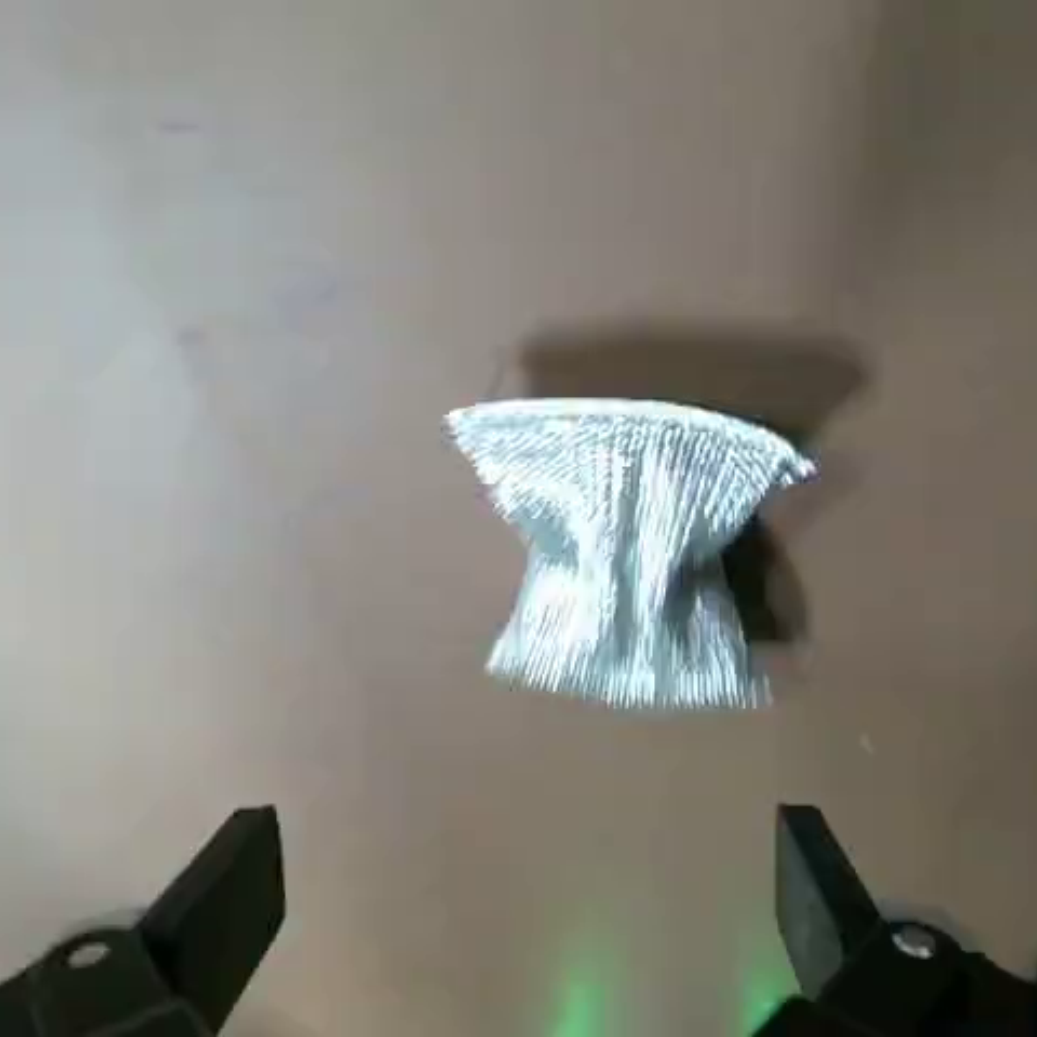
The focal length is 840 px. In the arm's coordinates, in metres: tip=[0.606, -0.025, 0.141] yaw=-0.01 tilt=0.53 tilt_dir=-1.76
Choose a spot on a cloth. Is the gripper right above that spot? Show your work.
Cloth: at (629, 551)
Where the gripper would land: (589, 494)
Offset right in the picture ≈ 0.012 m
Offset up in the picture ≈ -0.020 m
Picture right, in the arm's axes = (cos(yaw), sin(yaw)) = (cos(-0.01), sin(-0.01)) = (1.000, -0.010)
Picture up, in the arm's axes = (-sin(yaw), cos(yaw)) = (0.010, 1.000)
Move = offset right × picture right + offset up × picture up = 0.012 × (1.000, -0.010) + (-0.020) × (0.010, 1.000) = (0.012, -0.020) m
Target = tip + move = (0.606, -0.025) + (0.012, -0.020) = (0.618, -0.045) m
Distance to move = √(0.012² + (-0.020)²) = 0.023 m
Lined up (within 0.02 m)? 0.023 ≥ 0.02, so no
